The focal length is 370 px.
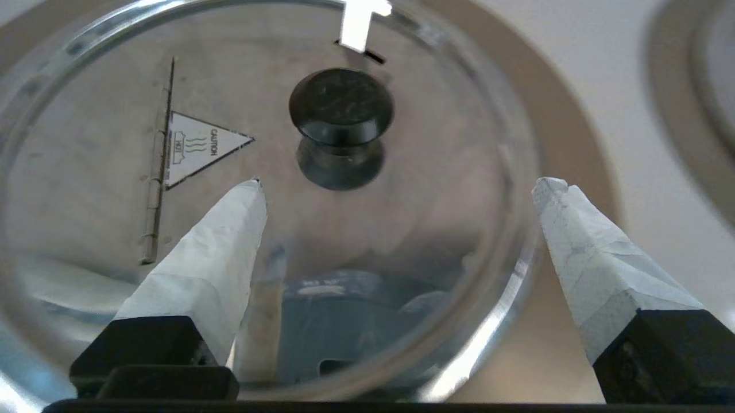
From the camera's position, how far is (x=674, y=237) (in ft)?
0.509

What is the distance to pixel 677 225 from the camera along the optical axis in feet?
0.518

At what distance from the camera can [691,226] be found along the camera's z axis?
15.8 centimetres

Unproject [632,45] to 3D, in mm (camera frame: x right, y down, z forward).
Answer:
(149, -94, 208)

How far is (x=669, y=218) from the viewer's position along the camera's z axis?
0.159 meters

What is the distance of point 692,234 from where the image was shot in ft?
0.512

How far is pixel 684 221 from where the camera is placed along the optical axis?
159mm

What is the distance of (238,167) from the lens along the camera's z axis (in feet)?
0.567

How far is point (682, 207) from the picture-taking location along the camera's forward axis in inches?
6.38

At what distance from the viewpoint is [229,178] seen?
17.0 centimetres
